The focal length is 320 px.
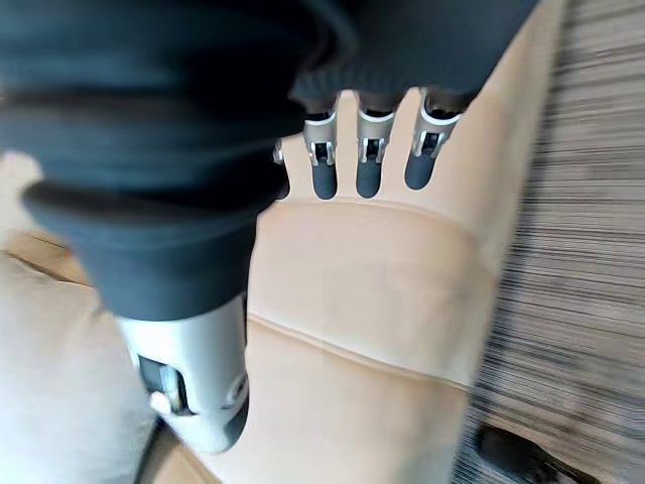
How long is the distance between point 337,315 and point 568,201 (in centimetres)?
54.5

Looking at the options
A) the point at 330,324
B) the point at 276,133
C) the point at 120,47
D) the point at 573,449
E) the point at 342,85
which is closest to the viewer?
the point at 120,47

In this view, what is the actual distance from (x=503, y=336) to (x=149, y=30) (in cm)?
68.4

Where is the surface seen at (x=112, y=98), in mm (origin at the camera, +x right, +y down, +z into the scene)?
(-25, -21, 41)

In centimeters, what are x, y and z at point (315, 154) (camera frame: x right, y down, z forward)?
(0.4, -4.9, 15.1)

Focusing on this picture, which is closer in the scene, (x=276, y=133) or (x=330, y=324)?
(x=276, y=133)

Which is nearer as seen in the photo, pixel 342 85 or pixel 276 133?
pixel 276 133

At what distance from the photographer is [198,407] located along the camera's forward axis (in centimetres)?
7.0

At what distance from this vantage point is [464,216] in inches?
15.02

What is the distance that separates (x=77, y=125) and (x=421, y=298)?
13.30 inches

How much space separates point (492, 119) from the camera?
44.0 cm

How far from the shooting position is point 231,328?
0.07 metres

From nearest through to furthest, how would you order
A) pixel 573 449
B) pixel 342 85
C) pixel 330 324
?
1. pixel 342 85
2. pixel 330 324
3. pixel 573 449

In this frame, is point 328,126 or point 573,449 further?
point 573,449

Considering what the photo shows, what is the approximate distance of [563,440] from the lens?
0.49m

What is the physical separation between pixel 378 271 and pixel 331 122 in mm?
231

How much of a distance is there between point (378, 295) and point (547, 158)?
55.8 centimetres

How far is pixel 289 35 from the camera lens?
52 mm

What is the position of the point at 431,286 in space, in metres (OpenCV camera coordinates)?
(0.134, 0.032, 0.344)

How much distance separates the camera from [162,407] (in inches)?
2.80

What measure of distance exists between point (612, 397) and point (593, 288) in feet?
0.56

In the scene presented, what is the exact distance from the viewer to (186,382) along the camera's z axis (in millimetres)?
65

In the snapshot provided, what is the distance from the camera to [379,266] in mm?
344
